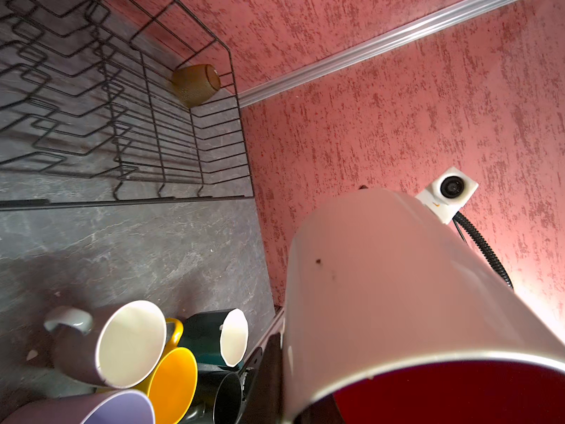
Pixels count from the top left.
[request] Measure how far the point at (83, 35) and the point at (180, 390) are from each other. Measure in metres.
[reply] 0.512 m
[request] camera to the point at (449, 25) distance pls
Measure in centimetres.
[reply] 64.8 cm
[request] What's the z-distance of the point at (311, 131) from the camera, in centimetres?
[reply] 80.8 cm
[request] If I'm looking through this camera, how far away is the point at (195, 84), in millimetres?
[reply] 495 mm
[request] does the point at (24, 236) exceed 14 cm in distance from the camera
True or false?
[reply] True
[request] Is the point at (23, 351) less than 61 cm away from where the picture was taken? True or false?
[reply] True
